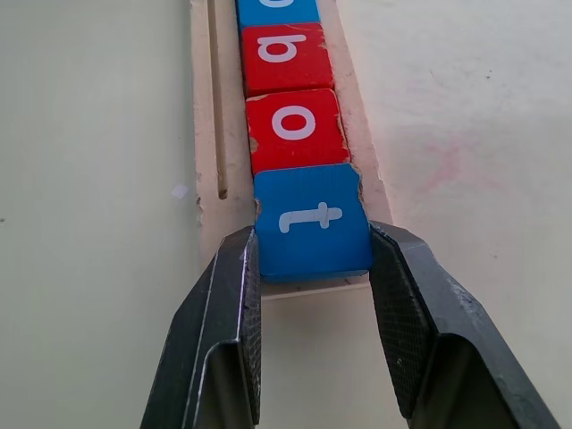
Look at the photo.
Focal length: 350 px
What is the distance between the camera and point (547, 231)? (in m) Answer in JSON.
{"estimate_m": 0.110}

distance camera point (558, 336)
(in m) Answer in JSON.
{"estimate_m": 0.098}

How far from point (547, 231) is point (170, 25)? (in m) Answer in JSON.
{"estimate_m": 0.160}

